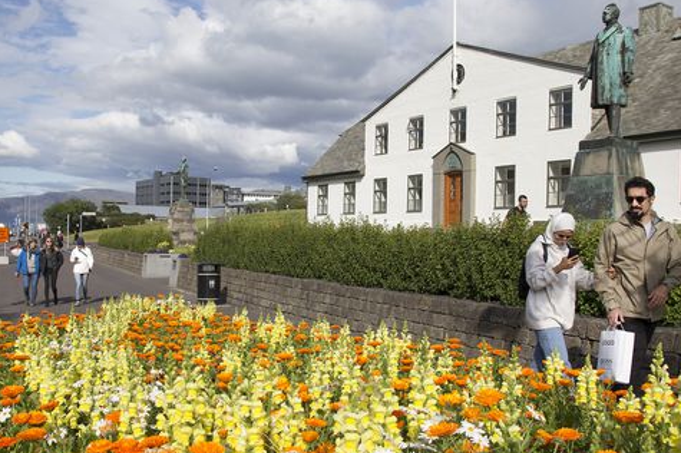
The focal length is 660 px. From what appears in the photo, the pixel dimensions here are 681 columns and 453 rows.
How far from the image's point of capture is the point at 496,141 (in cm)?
3047

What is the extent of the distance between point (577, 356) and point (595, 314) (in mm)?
687

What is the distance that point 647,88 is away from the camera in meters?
26.5

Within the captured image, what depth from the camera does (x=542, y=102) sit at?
2877 centimetres

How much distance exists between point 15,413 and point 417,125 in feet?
107

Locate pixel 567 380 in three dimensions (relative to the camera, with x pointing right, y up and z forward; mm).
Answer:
(1398, -954, 4099)

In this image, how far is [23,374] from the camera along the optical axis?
502cm

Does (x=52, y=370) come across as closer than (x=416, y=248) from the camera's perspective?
Yes

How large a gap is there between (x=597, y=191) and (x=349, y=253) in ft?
18.4

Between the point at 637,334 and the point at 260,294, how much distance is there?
1322 cm

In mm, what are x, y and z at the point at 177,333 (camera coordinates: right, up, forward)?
(-1720, -1125, 6867)

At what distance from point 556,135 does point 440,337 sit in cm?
1951

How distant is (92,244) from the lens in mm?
62974

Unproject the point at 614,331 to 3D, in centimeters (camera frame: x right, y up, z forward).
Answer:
(211, -81, 513)

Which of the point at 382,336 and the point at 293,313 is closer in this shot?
the point at 382,336

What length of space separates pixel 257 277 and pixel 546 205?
1494 cm

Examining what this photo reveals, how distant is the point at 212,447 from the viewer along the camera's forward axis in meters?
2.44

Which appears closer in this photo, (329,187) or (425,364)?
(425,364)

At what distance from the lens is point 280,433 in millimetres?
2814

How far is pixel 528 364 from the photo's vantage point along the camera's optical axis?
8.91 m

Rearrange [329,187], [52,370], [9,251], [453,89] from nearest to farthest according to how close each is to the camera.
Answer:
1. [52,370]
2. [453,89]
3. [329,187]
4. [9,251]

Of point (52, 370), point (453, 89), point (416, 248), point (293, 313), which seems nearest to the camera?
point (52, 370)

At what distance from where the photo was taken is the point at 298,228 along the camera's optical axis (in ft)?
57.2
